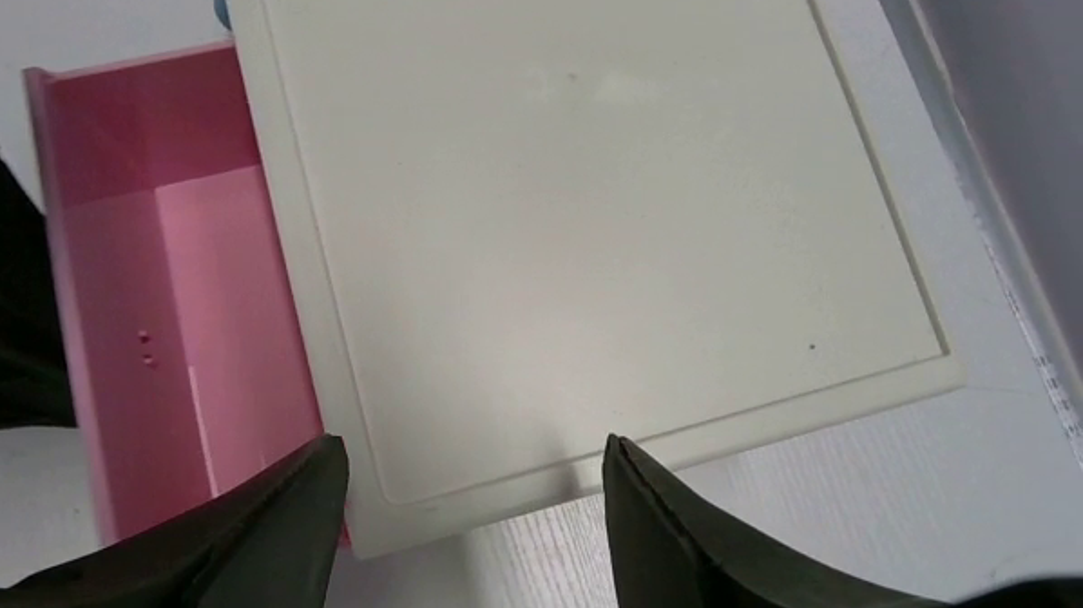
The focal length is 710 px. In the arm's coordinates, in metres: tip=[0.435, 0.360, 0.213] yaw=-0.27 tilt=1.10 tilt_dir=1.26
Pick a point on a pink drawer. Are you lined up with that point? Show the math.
Pink drawer: pixel (183, 341)
Where the gripper would land, going straight down: (469, 466)
Offset right in the picture ~ -0.102 m
Offset up in the picture ~ 0.050 m
Picture right, in the arm's axes = (cos(yaw), sin(yaw)) = (cos(-0.27), sin(-0.27)) = (0.964, -0.267)
Picture up, in the arm's axes = (-sin(yaw), cos(yaw)) = (0.267, 0.964)
Move = offset right * picture right + offset up * picture up = -0.102 * (0.964, -0.267) + 0.050 * (0.267, 0.964) = (-0.085, 0.075) m
New position = tip + move = (0.435, 0.360) + (-0.085, 0.075) = (0.350, 0.435) m
Distance to move = sqrt((-0.085)**2 + 0.075**2) = 0.113 m
Lined up (within 0.02 m)? 0.113 >= 0.02, so no
